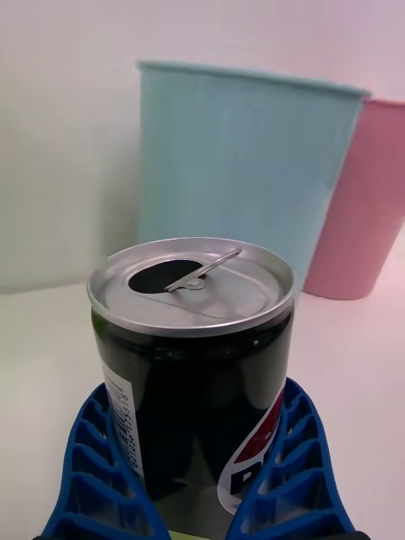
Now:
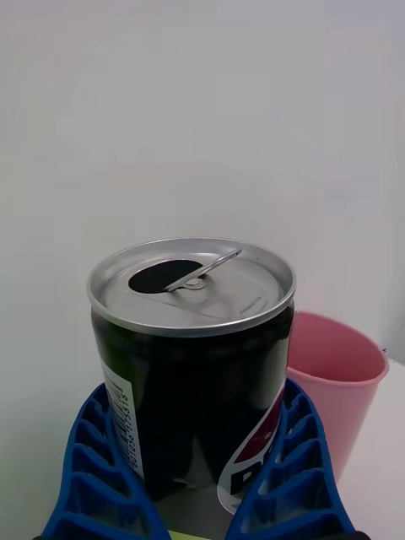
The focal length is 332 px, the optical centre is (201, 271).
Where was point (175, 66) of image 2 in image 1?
out of view
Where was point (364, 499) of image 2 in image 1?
out of view
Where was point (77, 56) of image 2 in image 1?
out of view
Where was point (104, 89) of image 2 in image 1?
out of view
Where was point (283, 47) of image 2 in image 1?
out of view
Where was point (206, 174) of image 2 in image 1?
out of view
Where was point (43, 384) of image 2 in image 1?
[102, 70]
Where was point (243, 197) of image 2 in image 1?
out of view
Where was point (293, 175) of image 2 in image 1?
out of view
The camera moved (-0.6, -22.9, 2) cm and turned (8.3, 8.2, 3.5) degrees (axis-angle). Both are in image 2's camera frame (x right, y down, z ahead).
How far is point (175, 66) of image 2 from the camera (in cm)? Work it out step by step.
In image 1: out of view, so can't triangulate
Depth ≈ 26.4 cm
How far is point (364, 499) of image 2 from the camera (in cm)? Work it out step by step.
In image 1: out of view, so can't triangulate
Depth ≈ 45.2 cm
